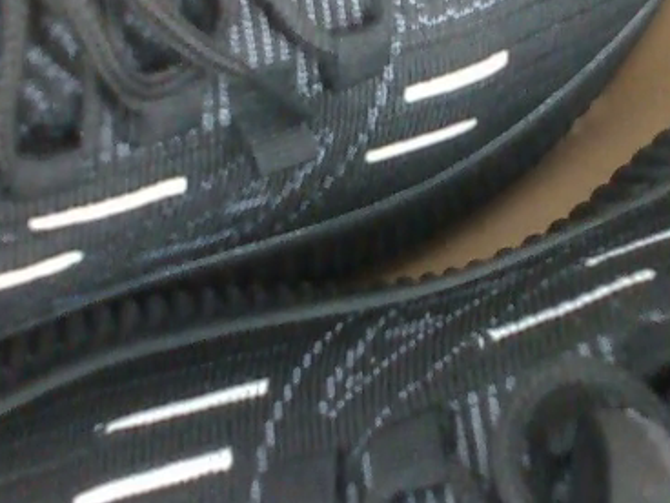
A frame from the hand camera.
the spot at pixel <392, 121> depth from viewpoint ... 19.3 cm
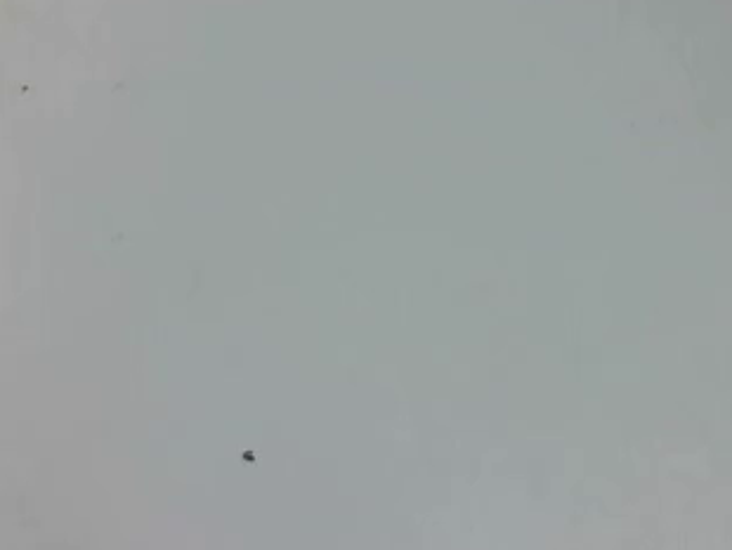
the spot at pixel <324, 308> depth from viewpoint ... 32.4 cm
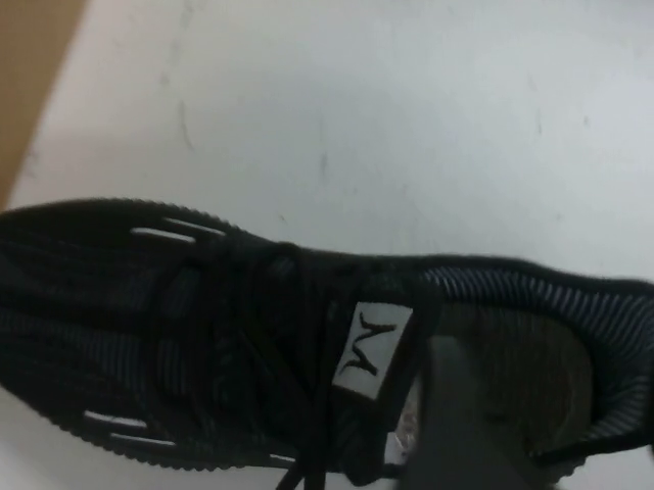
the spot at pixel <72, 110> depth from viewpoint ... 28.6 cm
